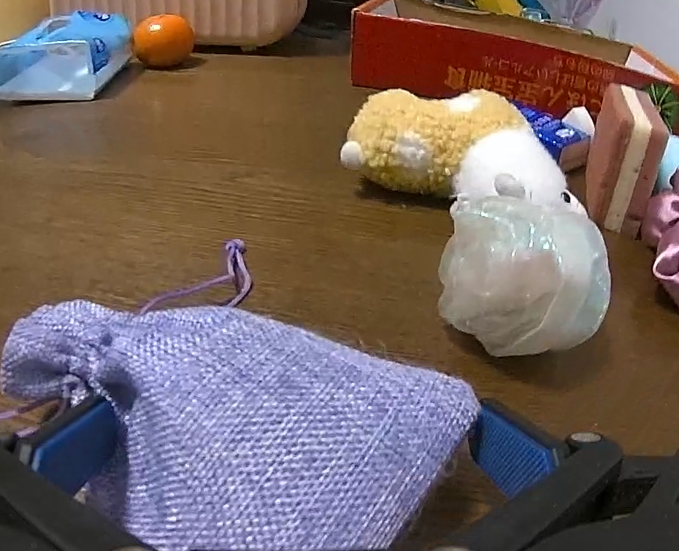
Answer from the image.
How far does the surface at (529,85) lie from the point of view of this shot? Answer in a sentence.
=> Measured from the camera, the surface at (529,85) is 44.2 centimetres away.
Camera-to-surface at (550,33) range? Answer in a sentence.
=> The surface at (550,33) is at a depth of 60.1 centimetres.
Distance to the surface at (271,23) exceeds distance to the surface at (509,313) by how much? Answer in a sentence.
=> The surface at (271,23) is farther from the camera than the surface at (509,313) by 36.1 centimetres.
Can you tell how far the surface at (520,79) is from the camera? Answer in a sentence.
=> From where the picture was taken, the surface at (520,79) is about 44.2 centimetres away.
